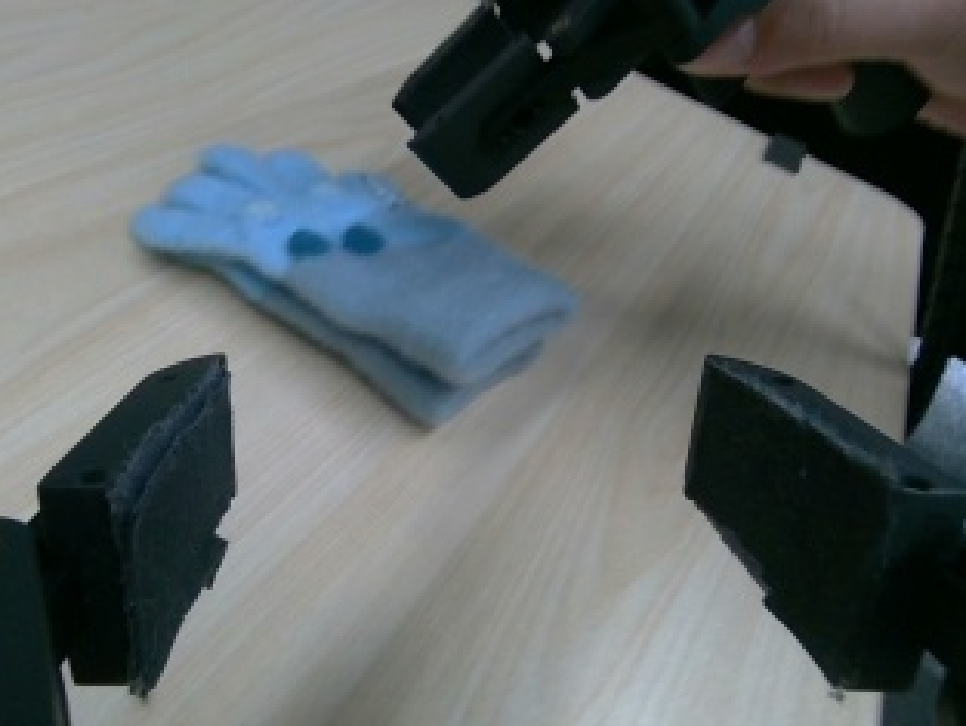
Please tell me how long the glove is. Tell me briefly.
close to 0.133 metres
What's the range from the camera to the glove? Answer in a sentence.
The glove sits about 0.200 metres away.
